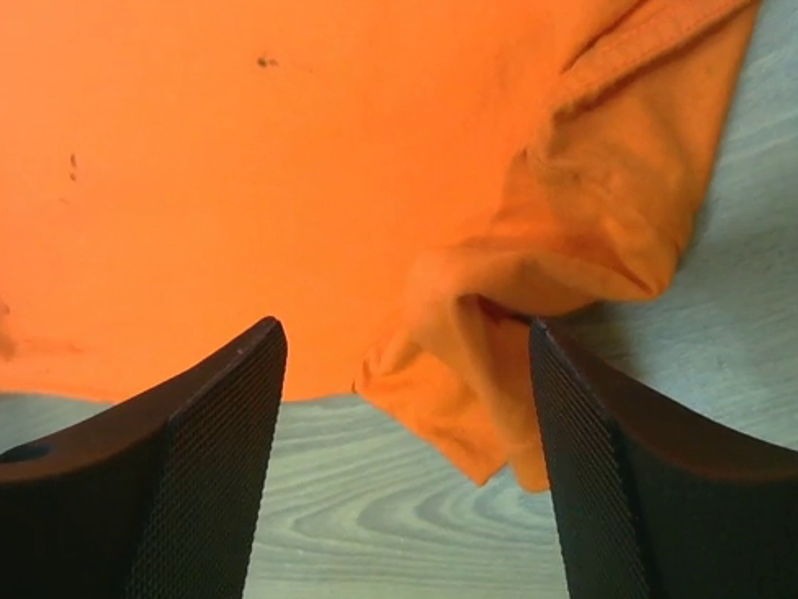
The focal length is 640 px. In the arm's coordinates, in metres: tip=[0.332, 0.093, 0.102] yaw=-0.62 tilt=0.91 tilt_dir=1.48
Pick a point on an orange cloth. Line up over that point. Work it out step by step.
Orange cloth: pixel (219, 89)
Going straight down, the gripper lands at: (478, 304)
Error right in the picture ≈ -0.163 m
Error up in the picture ≈ 0.075 m
Picture right, in the arm's axes = (cos(yaw), sin(yaw)) = (cos(-0.62), sin(-0.62)) = (0.814, -0.581)
Picture up, in the arm's axes = (-sin(yaw), cos(yaw)) = (0.581, 0.814)
Move = error right × picture right + error up × picture up = -0.163 × (0.814, -0.581) + 0.075 × (0.581, 0.814) = (-0.089, 0.156) m
Target = tip + move = (0.332, 0.093) + (-0.089, 0.156) = (0.243, 0.249) m
Length of the move = √((-0.089)² + 0.156²) = 0.180 m
Lined up to begin with (within 0.02 m)? 0.180 ≥ 0.02, so no
